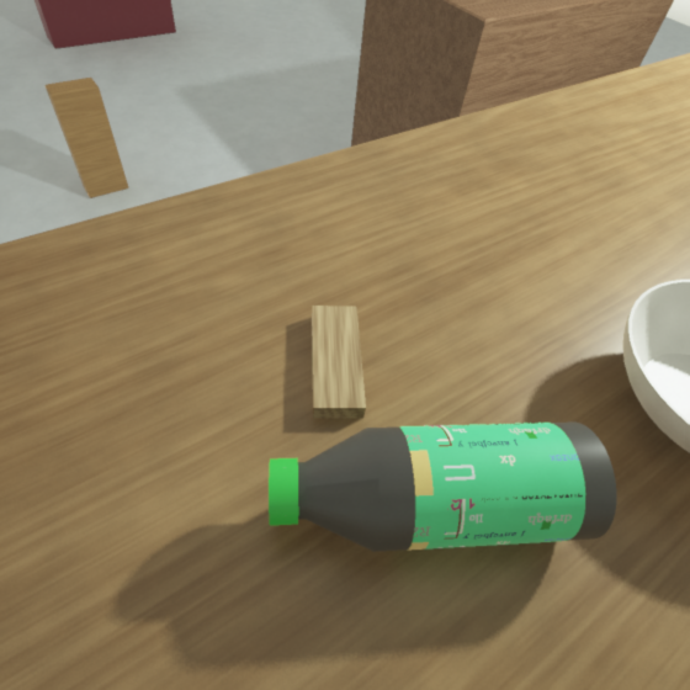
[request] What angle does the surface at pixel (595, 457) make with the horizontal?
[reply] around 3 degrees
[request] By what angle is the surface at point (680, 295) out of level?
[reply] around 69 degrees
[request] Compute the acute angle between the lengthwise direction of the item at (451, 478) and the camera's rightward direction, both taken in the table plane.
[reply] around 4 degrees
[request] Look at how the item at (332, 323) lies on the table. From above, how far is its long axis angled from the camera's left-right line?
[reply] around 87 degrees
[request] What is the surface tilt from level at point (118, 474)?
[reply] around 0 degrees
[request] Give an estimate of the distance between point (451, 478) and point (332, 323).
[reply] around 141 mm
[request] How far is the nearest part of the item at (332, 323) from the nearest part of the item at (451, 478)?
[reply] around 28 mm
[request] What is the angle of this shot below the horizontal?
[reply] around 51 degrees
